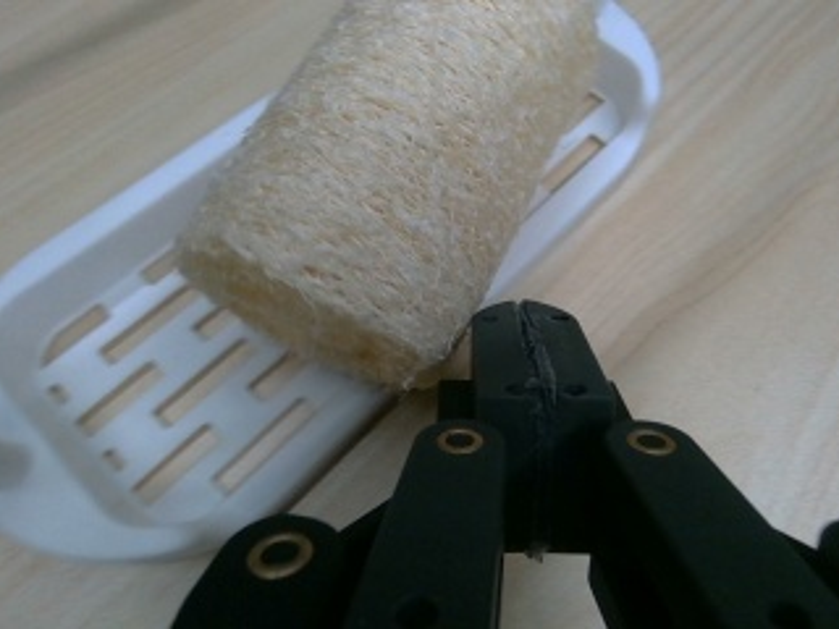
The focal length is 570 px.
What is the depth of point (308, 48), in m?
0.15
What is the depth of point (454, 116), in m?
0.09
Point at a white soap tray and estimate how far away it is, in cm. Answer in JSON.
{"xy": [140, 425], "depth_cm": 10.9}
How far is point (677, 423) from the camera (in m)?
0.12
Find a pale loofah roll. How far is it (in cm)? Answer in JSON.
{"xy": [347, 237], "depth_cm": 8.4}
